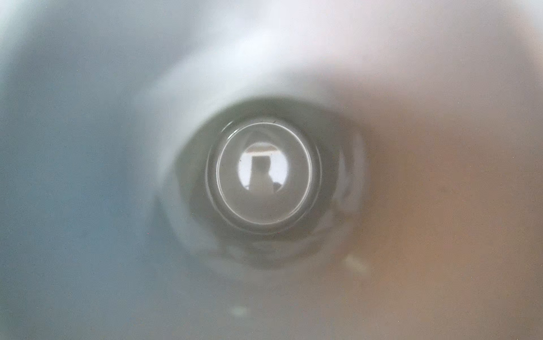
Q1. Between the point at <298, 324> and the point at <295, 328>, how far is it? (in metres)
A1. ~0.002 m.

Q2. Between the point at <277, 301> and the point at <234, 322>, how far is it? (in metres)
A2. ~0.017 m.

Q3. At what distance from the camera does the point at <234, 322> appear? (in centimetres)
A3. ~5.9 cm.

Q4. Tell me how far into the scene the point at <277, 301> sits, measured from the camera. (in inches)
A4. ~2.7 in.

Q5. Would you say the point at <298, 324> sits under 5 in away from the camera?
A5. Yes.

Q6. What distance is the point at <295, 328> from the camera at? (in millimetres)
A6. ~78 mm.

